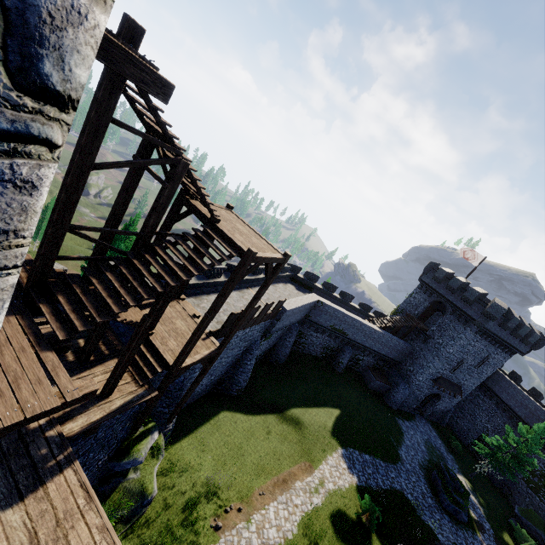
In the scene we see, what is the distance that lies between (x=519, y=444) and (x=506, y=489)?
10426 mm

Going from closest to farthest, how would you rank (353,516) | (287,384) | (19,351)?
(19,351)
(353,516)
(287,384)

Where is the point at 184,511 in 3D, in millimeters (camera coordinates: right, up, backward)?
(-4339, -11758, -13414)

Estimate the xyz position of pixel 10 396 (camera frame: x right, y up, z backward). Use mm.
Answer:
(-4640, -2195, -4828)

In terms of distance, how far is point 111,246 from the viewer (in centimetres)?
751

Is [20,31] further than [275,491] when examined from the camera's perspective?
No

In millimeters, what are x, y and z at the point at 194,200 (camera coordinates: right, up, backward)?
(-3143, 2903, -10992)

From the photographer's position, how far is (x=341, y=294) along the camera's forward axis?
35.7 metres

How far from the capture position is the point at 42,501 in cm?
647

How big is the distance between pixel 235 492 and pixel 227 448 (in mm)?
2848

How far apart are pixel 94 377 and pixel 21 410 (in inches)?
210

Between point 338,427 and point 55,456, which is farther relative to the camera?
point 338,427

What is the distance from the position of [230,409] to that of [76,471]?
15776 mm

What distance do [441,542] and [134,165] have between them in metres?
27.8

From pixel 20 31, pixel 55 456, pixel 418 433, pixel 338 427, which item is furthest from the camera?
pixel 418 433

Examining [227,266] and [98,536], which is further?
[227,266]

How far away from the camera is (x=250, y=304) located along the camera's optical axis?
1267 cm

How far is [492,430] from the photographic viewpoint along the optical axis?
120 feet

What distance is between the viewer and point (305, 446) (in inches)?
837

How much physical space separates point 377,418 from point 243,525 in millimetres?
20328

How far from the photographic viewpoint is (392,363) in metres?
36.1

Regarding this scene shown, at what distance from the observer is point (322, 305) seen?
29359 millimetres

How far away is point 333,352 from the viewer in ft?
111
